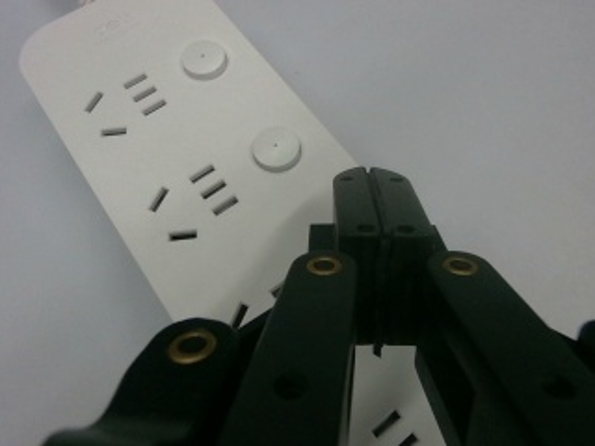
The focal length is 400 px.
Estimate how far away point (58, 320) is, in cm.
13.1
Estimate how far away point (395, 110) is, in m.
0.16
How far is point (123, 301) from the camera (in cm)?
13.4
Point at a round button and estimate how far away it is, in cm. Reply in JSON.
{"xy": [203, 60], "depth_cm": 13.0}
